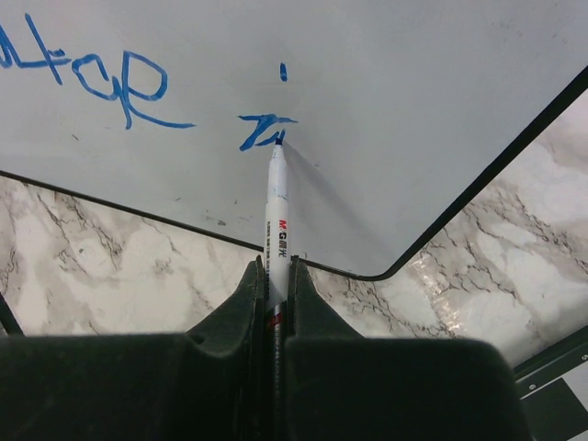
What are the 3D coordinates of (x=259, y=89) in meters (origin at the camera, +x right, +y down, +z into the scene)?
(-0.015, -0.054, 0.145)

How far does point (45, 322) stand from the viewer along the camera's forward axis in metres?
0.30

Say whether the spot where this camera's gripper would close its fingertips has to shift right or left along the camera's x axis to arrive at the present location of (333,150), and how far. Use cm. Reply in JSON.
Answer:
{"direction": "right", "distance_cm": 2.2}

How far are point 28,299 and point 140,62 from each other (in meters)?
0.26

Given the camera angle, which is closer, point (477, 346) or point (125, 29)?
point (477, 346)

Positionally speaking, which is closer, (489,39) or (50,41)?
(489,39)

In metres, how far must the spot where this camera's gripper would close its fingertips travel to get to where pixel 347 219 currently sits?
0.07

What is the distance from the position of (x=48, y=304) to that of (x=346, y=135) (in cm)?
28.6

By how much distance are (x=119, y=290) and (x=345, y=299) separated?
0.18 metres

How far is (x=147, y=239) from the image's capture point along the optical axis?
0.28 meters

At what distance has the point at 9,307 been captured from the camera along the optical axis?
30.1 centimetres

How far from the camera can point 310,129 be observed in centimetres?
15.6

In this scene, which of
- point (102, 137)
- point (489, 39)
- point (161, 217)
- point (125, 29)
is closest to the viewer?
point (489, 39)

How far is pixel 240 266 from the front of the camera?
268mm

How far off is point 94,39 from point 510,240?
0.26 m

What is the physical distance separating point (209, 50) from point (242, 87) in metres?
0.02

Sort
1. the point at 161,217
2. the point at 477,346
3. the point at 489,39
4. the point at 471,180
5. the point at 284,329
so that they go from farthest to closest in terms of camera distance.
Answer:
1. the point at 161,217
2. the point at 471,180
3. the point at 489,39
4. the point at 284,329
5. the point at 477,346

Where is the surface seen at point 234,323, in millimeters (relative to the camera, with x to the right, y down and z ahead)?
(-14, 23, 82)

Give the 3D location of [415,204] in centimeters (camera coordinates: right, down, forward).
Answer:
(5.9, -0.9, 18.0)

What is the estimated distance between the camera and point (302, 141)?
16.2 cm

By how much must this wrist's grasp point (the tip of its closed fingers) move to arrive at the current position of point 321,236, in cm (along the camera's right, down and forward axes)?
(2.1, -1.1, 7.2)

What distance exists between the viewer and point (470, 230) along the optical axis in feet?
0.79

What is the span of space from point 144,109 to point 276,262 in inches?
3.89

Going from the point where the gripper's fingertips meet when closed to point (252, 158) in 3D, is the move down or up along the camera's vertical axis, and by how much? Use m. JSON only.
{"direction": "up", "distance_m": 0.051}

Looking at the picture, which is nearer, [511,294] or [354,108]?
[354,108]

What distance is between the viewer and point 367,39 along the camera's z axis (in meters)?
0.12

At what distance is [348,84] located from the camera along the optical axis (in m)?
0.14
